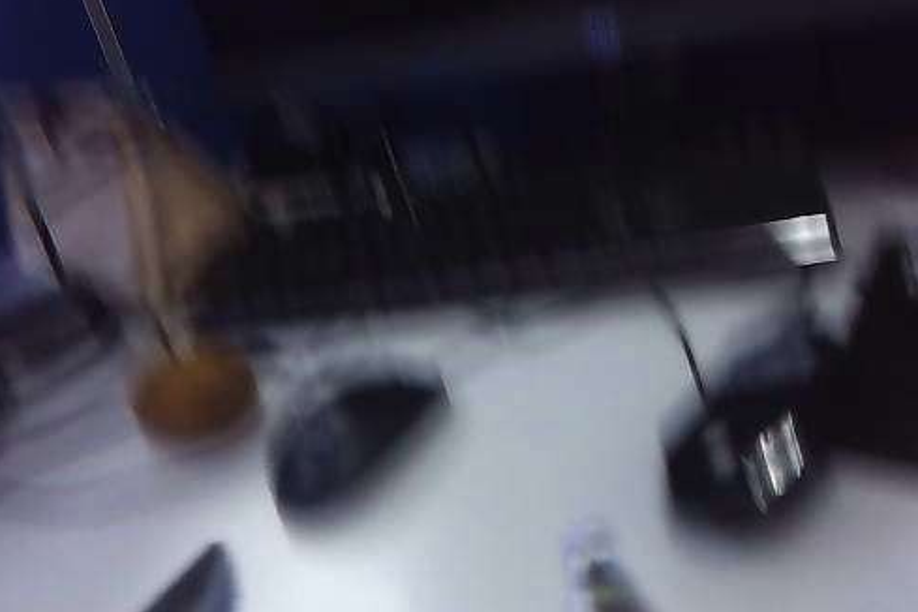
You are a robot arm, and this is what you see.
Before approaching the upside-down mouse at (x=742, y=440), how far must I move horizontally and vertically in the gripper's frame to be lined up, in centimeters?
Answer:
Go 11.1 cm to the right and 17.5 cm down.
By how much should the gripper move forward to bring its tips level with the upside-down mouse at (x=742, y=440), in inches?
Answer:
7.5 in ahead.
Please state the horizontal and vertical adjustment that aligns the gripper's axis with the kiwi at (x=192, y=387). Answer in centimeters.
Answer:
In the tool frame, pointing the fingers straight at the kiwi at (x=192, y=387) calls for a shift of 15.8 cm to the left and 24.6 cm down.
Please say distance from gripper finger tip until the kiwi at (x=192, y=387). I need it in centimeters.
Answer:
Distance is 41.4 cm.
